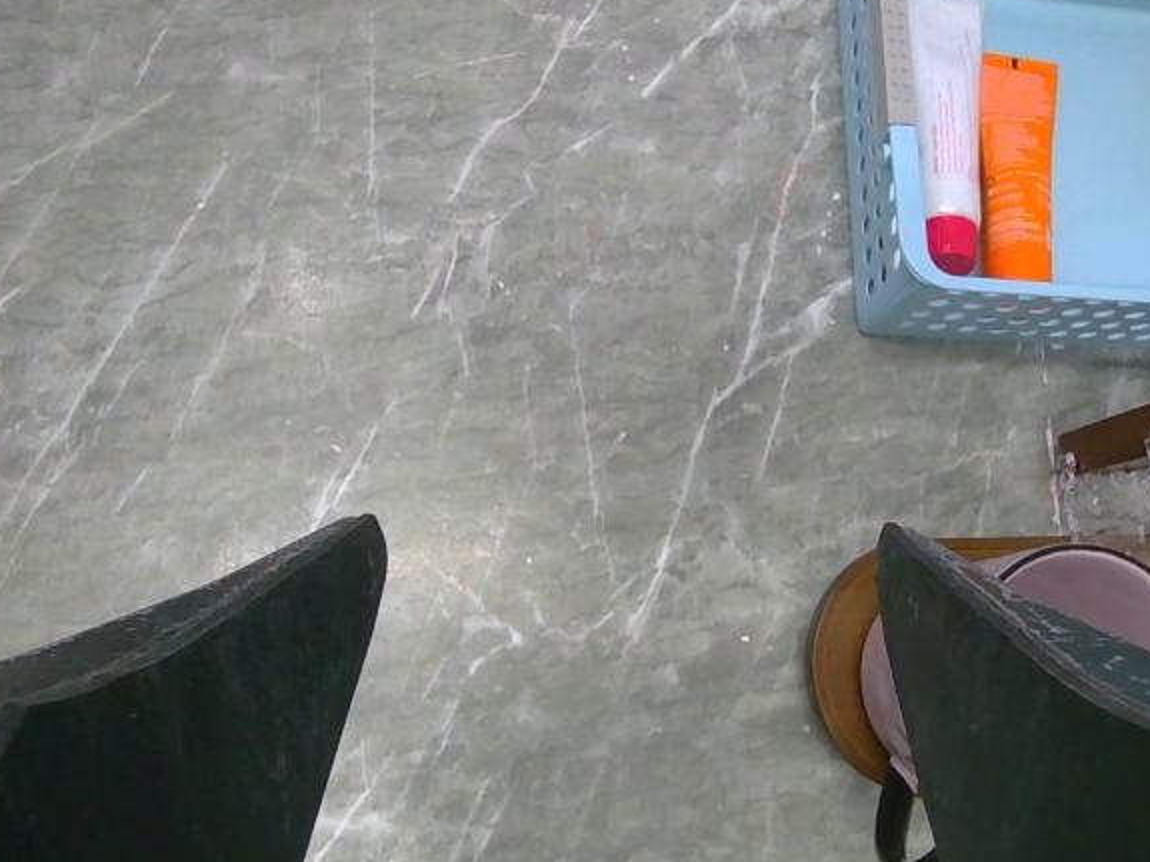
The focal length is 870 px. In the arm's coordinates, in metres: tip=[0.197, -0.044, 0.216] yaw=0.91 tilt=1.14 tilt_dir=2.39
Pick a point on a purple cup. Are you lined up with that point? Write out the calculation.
Purple cup: pixel (1097, 595)
Spot straight below the gripper: (546, 603)
Error right in the image ≈ 0.170 m
Error up in the image ≈ 0.000 m
Image right, in the arm's axes = (cos(yaw), sin(yaw)) = (cos(0.91), sin(0.91)) = (0.614, 0.790)
Image up, in the arm's axes = (-sin(yaw), cos(yaw)) = (-0.790, 0.614)
Move = error right × image right + error up × image up = 0.170 × (0.614, 0.790) + 0.000 × (-0.790, 0.614) = (0.104, 0.134) m
Target = tip + move = (0.197, -0.044) + (0.104, 0.134) = (0.301, 0.090) m
Distance to move = √(0.104² + 0.134²) = 0.170 m
Lined up (within 0.02 m)? 0.170 ≥ 0.02, so no
